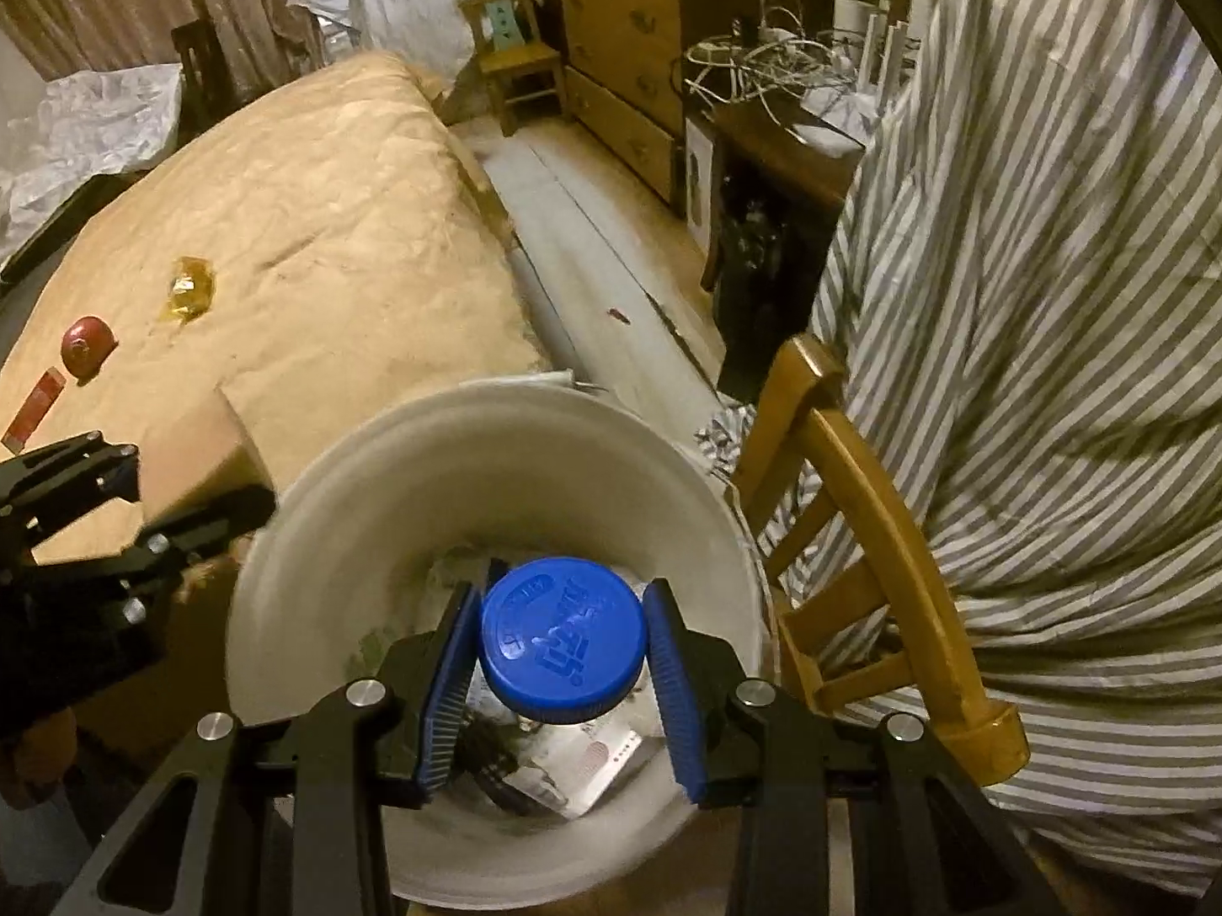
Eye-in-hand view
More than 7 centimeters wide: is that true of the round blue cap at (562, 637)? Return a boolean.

False

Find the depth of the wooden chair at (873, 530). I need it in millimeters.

Approximately 235 millimeters.

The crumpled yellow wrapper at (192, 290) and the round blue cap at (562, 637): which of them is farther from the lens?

The crumpled yellow wrapper.

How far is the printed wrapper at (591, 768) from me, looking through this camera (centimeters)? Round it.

Approximately 30 centimeters.

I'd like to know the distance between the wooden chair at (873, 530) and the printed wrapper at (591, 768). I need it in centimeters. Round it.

Approximately 23 centimeters.

